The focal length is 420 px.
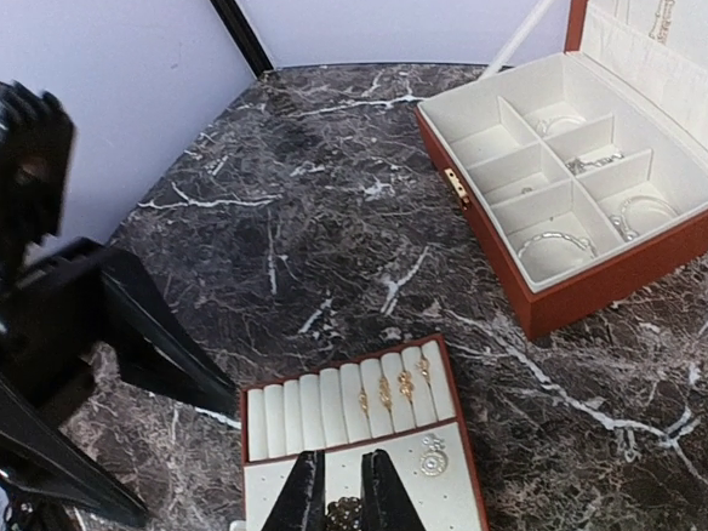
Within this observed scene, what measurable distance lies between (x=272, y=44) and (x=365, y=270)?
565 millimetres

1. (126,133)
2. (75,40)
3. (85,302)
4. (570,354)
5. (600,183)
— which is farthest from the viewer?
(126,133)

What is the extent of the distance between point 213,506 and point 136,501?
8.15 inches

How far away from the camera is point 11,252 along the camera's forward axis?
0.354ft

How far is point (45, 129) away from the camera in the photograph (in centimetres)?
9.0

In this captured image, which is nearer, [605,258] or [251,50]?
[605,258]

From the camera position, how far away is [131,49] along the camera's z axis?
0.546 metres

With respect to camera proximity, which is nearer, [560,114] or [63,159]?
[63,159]

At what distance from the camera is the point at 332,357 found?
0.317 metres

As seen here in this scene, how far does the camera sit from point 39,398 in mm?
135

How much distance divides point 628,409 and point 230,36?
820mm

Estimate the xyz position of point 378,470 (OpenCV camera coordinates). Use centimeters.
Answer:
(0.5, 4.3, 8.0)

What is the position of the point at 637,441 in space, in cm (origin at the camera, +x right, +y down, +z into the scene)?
(17.5, 10.9, 20.0)

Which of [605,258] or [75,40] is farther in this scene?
[75,40]

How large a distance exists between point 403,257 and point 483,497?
20.0 centimetres

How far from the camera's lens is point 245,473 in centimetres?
25.5

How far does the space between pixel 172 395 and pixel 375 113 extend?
0.424 metres

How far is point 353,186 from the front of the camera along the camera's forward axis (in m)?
0.425

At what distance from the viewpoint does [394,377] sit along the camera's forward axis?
26.6cm

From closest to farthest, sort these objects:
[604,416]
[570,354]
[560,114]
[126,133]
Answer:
[604,416]
[570,354]
[560,114]
[126,133]

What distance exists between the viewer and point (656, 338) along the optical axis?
0.230m

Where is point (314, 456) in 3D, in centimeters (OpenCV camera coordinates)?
(-0.9, 4.3, 8.6)

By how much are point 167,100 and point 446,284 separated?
0.586 metres
